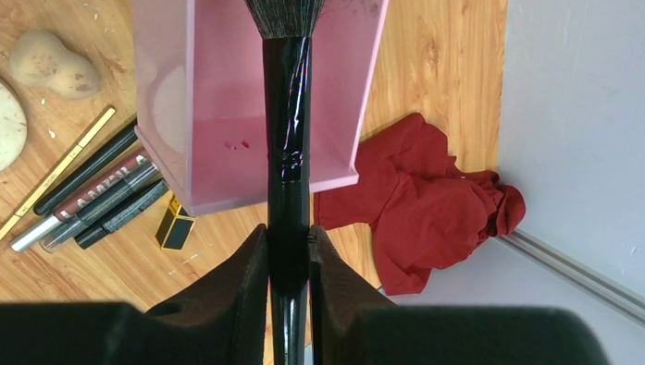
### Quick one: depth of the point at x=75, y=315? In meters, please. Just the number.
0.032

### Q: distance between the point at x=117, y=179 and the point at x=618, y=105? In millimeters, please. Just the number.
593

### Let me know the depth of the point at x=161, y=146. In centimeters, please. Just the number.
14.3

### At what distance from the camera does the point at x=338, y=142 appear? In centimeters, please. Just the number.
17.3

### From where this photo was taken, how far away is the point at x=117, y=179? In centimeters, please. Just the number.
33.5

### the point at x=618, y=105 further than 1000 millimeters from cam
No

